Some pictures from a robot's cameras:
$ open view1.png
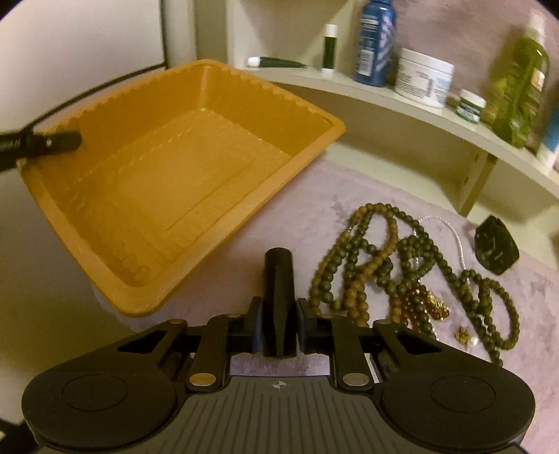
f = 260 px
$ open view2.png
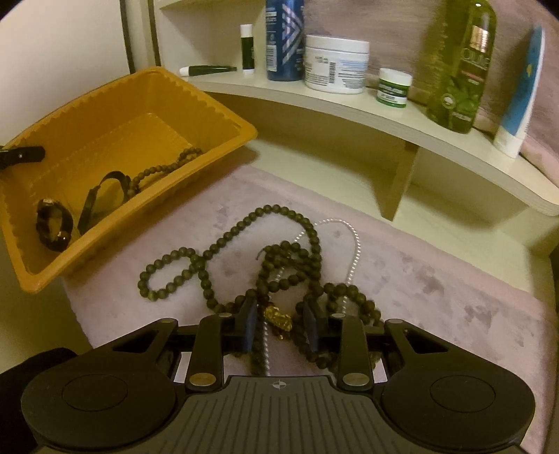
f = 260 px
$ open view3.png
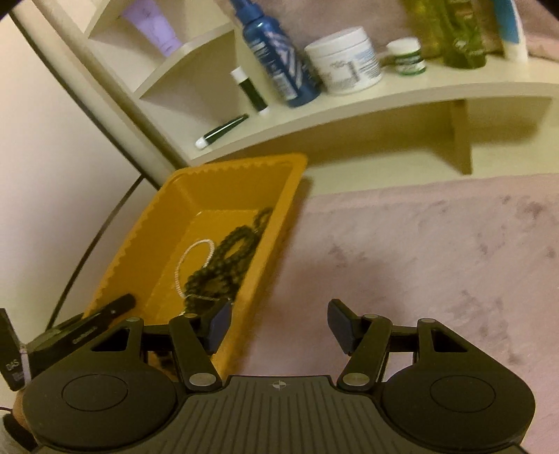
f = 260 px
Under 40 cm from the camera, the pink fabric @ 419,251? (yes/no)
yes

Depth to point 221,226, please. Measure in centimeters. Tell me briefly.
About 34.2 cm from the camera.

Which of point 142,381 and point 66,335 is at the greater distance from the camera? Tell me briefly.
Point 66,335 is deeper.

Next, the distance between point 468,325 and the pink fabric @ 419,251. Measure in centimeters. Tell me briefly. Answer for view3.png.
I'd say 7.4 cm.

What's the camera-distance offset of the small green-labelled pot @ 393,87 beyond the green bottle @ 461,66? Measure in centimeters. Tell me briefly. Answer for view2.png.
Estimated 5.5 cm.

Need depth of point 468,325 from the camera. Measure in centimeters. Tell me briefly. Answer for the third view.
Point 468,325 sits about 13.5 cm away.

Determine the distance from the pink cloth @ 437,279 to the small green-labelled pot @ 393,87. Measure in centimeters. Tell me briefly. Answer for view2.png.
About 17.1 cm apart.

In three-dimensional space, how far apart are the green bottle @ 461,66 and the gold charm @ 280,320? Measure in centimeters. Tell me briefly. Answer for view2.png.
The distance is about 23.8 cm.

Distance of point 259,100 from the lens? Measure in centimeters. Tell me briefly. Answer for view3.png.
That's 28.4 cm.

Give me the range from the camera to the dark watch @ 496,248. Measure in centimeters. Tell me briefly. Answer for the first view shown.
The dark watch @ 496,248 sits about 17.9 cm away.

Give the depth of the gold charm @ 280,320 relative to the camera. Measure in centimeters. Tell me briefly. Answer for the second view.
Its depth is about 16.2 cm.

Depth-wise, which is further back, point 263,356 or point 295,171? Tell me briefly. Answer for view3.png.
Point 295,171, by depth.

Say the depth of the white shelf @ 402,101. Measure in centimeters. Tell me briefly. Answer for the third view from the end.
Roughly 21.4 cm.

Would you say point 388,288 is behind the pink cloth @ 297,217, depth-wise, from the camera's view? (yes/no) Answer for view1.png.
no

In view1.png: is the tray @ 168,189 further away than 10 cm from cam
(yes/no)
yes

